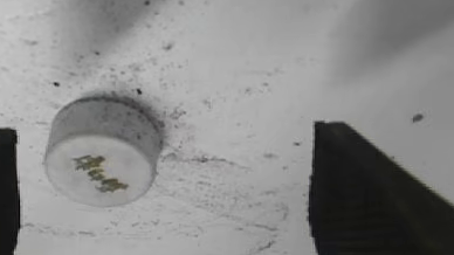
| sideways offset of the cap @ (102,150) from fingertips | Left 1.5 centimetres |
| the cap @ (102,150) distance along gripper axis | 1.8 centimetres |
